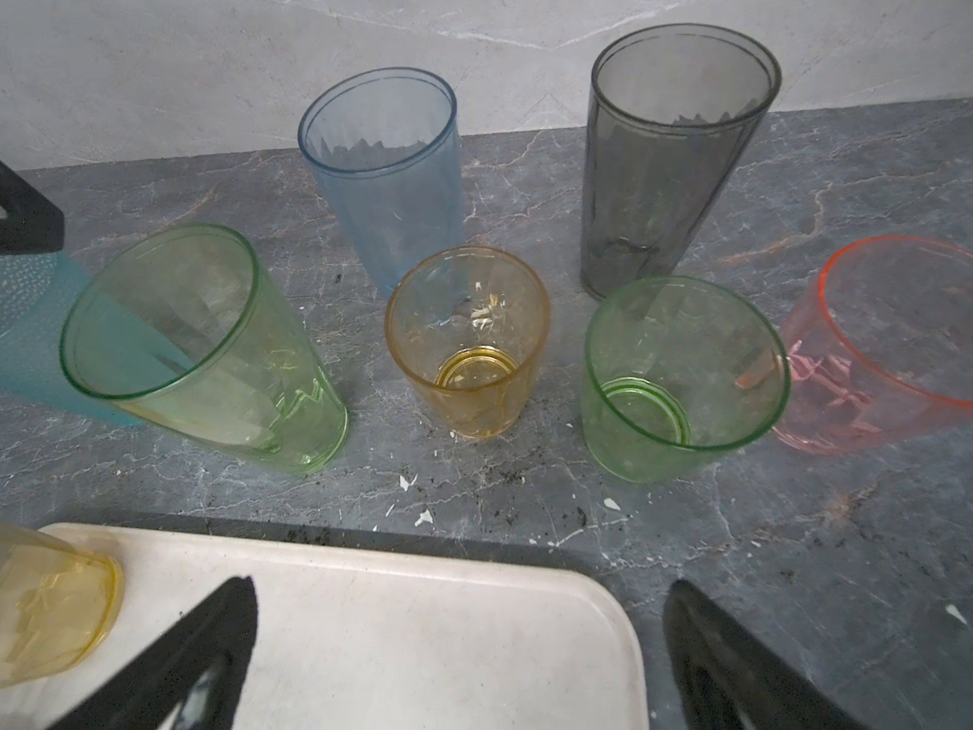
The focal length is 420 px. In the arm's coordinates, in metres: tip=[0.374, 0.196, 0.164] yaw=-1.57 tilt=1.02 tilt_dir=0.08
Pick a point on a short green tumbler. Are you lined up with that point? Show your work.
Short green tumbler: pixel (186, 342)
Where the gripper would land, going straight down: (499, 620)
Error right in the image ≈ -0.150 m
Error up in the image ≈ 0.110 m
Image right, in the arm's axes = (cos(yaw), sin(yaw)) = (cos(-1.57), sin(-1.57)) = (0.001, -1.000)
Image up, in the arm's axes = (-sin(yaw), cos(yaw)) = (1.000, 0.001)
Move = error right × image right + error up × image up = -0.150 × (0.001, -1.000) + 0.110 × (1.000, 0.001) = (0.110, 0.150) m
New position = tip + move = (0.374, 0.196) + (0.110, 0.150) = (0.484, 0.346) m
Length of the move = √(0.110² + 0.150²) = 0.186 m
Lined up (within 0.02 m)? 0.186 ≥ 0.02, so no
